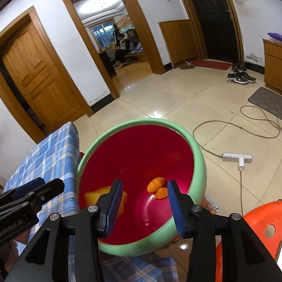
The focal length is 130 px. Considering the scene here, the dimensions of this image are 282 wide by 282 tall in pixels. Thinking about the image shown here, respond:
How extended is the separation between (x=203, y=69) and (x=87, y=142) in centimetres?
191.0

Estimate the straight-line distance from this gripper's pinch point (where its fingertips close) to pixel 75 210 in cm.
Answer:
12.5

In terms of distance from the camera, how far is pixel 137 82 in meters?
2.08

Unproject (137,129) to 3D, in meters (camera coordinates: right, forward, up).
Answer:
(-0.008, 0.281, 0.024)

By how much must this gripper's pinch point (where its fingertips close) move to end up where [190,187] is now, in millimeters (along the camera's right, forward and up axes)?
(46, 2, -5)

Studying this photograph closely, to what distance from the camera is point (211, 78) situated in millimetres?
1404

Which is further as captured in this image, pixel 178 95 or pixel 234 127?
pixel 178 95

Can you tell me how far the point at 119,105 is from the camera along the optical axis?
1687 millimetres

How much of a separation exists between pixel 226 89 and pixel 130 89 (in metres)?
1.37

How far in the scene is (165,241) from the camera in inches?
4.17

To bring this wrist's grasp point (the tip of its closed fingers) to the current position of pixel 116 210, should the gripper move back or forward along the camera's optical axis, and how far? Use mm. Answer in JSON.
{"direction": "back", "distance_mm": 42}

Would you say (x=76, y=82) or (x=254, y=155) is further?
(x=76, y=82)

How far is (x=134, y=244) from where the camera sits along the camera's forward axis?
110 mm

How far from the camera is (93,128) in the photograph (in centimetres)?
153.0

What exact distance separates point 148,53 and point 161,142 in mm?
2267

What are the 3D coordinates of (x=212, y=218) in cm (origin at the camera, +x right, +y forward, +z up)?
(4.3, 6.2, -4.6)

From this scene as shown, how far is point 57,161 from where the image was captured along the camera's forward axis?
26.7cm

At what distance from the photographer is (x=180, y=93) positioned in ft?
4.47

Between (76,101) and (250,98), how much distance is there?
2180mm

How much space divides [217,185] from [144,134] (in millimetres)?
554

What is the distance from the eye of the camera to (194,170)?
0.14 metres

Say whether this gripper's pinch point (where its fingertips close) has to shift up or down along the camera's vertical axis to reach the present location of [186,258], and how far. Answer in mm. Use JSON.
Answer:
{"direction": "down", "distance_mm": 462}

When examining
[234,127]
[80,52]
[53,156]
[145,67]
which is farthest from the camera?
[145,67]

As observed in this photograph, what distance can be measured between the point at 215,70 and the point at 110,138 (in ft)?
6.56

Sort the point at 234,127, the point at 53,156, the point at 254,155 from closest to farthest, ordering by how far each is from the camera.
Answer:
the point at 53,156, the point at 254,155, the point at 234,127

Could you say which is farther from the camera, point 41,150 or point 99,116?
point 99,116

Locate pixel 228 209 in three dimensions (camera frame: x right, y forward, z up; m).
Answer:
(0.416, 0.478, -0.323)
